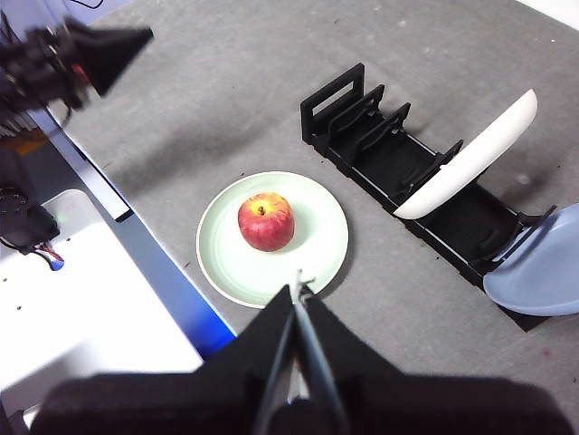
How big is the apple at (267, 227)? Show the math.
Physical size ≈ 7.3 cm
Edges: (257, 194), (275, 249)
Size in the image = sqrt((275 - 257)^2 + (249 - 194)^2) = 58 px
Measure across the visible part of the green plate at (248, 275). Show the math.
Physical size ≈ 20.0 cm
Edges: (197, 257), (344, 217)
Size in the image = sqrt((344 - 197)^2 + (257 - 217)^2) = 152 px
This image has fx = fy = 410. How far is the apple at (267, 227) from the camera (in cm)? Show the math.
Distance from the camera = focal length * physical size / size in the image = 410 * 7.3 / 58 = 51.6 cm
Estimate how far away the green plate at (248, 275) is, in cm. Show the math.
Distance from the camera = focal length * physical size / size in the image = 410 * 20.0 / 152 = 53.9 cm
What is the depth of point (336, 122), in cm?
58.6
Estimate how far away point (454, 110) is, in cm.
65.6
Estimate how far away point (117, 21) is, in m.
0.804
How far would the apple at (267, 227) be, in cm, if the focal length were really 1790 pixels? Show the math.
Distance from the camera = focal length * physical size / size in the image = 1790 * 7.3 / 58 = 225.3 cm
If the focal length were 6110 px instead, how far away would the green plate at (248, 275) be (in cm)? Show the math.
Distance from the camera = focal length * physical size / size in the image = 6110 * 20.0 / 152 = 803.9 cm
